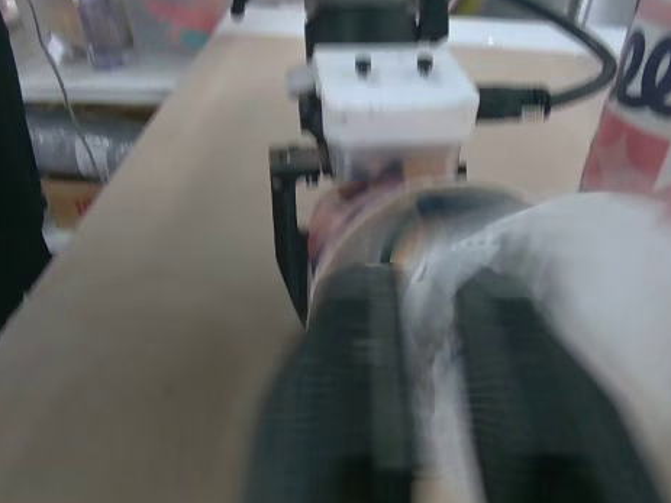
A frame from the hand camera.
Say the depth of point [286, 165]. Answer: 0.242m
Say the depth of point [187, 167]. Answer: 0.397m
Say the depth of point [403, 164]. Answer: 0.188m
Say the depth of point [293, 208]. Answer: 0.247m
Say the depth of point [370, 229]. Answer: 0.152m
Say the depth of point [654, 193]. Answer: 0.257m
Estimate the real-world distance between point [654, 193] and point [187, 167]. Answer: 0.289m
